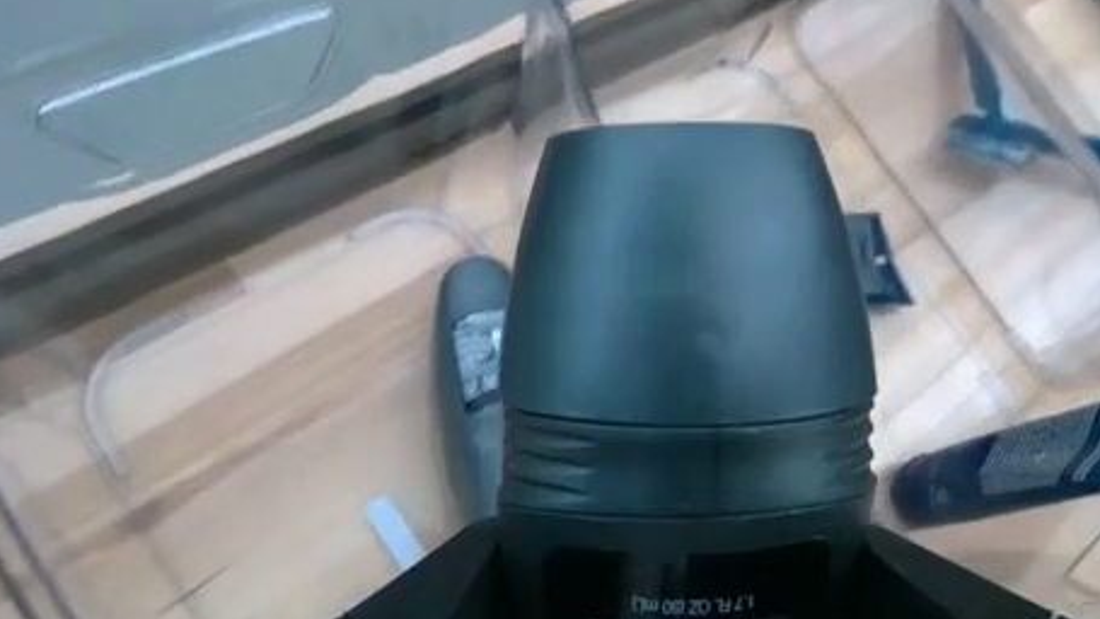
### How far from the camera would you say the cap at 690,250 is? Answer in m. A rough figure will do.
approx. 0.08 m

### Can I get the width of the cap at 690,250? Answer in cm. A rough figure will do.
approx. 4 cm

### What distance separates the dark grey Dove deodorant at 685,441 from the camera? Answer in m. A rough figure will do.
approx. 0.08 m

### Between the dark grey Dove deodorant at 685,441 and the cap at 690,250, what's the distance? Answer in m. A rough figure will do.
approx. 0.02 m

